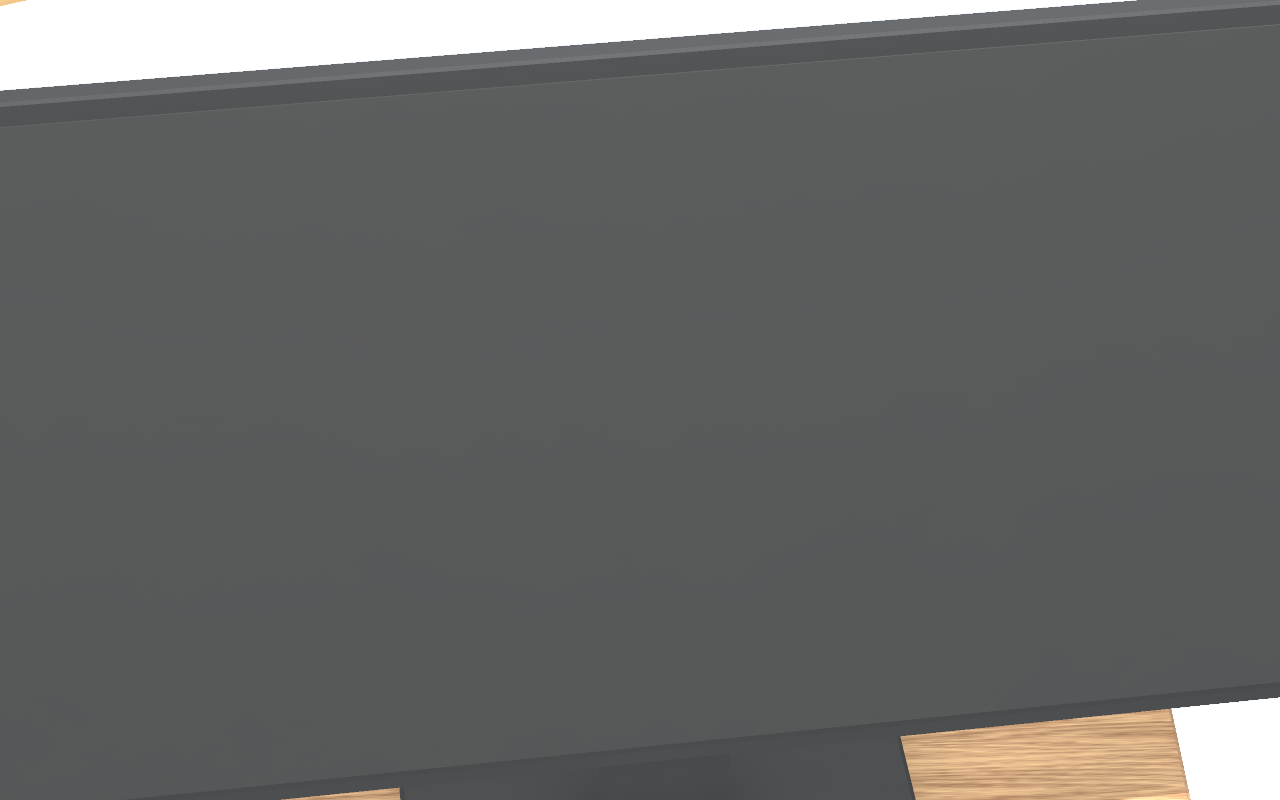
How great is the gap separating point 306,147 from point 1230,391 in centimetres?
36.2

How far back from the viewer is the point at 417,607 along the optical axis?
110.2cm

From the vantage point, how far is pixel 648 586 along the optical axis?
111.1 cm

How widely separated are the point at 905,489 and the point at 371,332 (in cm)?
22.0

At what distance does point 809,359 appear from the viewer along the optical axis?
1036 millimetres

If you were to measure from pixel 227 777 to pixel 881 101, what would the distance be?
0.40 m

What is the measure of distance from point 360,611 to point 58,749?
0.451 feet

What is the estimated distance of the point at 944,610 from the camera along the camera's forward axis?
1143mm

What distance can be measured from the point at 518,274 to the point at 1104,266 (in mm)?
207

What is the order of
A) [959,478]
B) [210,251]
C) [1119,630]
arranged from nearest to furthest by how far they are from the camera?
[210,251] → [959,478] → [1119,630]

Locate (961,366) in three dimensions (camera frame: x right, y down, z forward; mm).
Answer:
(116, -12, 1048)

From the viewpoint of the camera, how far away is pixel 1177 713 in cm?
232.8

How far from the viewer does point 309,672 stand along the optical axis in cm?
112.0

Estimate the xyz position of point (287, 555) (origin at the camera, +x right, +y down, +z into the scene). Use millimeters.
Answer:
(-130, 57, 1072)

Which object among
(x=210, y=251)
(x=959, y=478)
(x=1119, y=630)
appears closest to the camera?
(x=210, y=251)

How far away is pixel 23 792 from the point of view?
1.15m

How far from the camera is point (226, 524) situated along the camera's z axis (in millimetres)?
1057

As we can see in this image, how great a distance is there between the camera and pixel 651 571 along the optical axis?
3.625 feet

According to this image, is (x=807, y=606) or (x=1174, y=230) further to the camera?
(x=807, y=606)

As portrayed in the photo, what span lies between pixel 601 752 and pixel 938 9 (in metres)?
1.91

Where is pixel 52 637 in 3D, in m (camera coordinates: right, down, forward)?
(-0.219, 0.089, 1.087)

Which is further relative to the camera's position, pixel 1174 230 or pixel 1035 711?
pixel 1035 711

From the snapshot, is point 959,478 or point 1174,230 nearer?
point 1174,230
